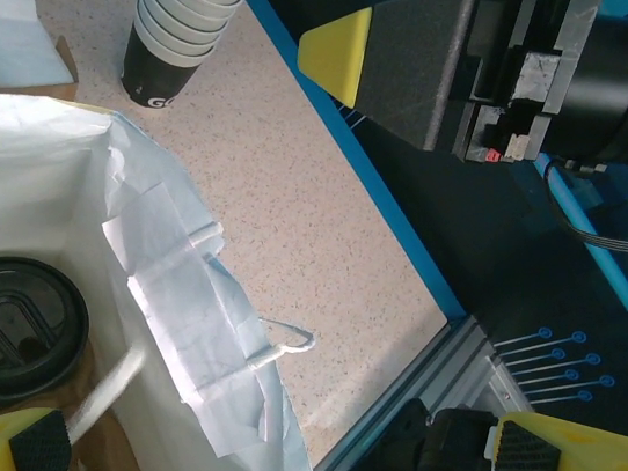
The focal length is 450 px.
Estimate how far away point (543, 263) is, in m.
0.627
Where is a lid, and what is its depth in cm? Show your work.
Location: (5, 332)
Opposite edges: (4, 258), (4, 400)
Span in pixels = 400 - 258 = 142 px
Physical span ~ 8.5 cm
Depth = focal length * physical span / span in pixels = 450 * 8.5 / 142 = 26.9 cm
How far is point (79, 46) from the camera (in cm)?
51.8
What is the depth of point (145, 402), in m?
0.294
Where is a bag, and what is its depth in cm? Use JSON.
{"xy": [56, 182], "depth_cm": 24.1}
